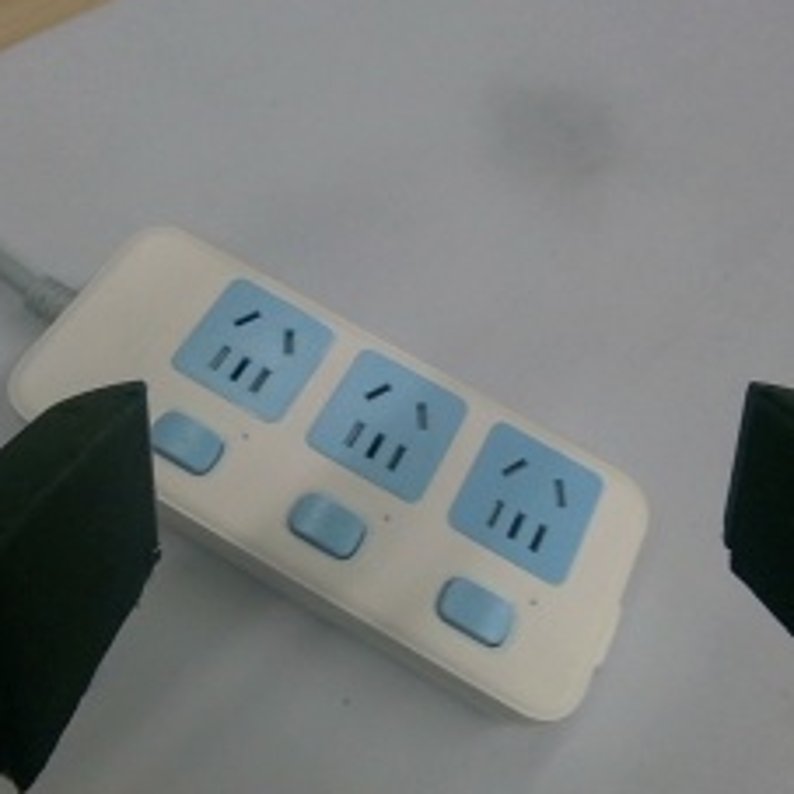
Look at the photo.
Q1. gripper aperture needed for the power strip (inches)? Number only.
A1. 2.8

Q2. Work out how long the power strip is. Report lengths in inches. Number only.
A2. 6.5

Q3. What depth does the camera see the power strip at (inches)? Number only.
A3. 7.7

